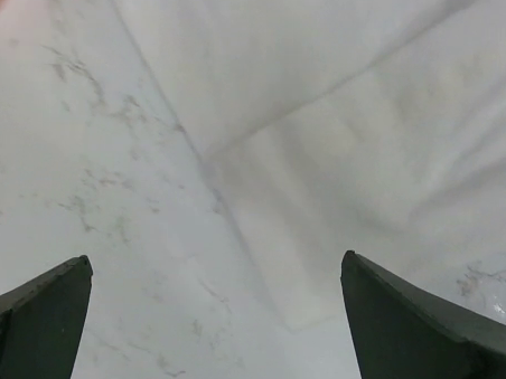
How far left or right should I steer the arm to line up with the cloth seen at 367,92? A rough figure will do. right: 7 cm
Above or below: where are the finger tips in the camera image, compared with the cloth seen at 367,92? below
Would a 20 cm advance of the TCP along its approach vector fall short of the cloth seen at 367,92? no
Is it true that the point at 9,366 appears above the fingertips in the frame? no
